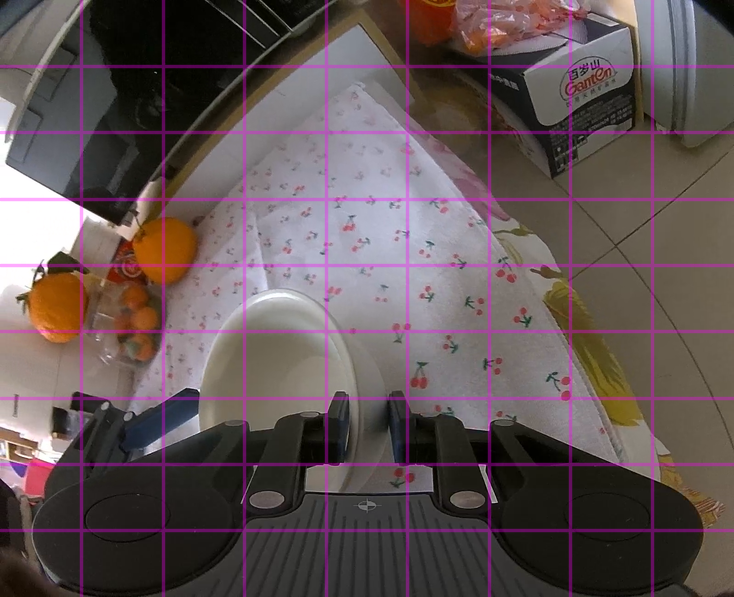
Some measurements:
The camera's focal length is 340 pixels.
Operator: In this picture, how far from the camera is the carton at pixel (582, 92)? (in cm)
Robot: about 37.5cm
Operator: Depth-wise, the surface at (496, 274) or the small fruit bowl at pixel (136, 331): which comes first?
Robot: the surface at (496, 274)
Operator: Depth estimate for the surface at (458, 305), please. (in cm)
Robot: about 22.0cm
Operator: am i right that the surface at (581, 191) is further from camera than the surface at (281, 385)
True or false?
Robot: true
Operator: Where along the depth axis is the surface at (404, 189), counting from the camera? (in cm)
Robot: about 27.8cm
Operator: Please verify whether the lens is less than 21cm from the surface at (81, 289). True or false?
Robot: false
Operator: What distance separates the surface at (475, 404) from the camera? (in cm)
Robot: about 19.5cm
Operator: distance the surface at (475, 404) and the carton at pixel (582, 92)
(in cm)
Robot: about 52.4cm
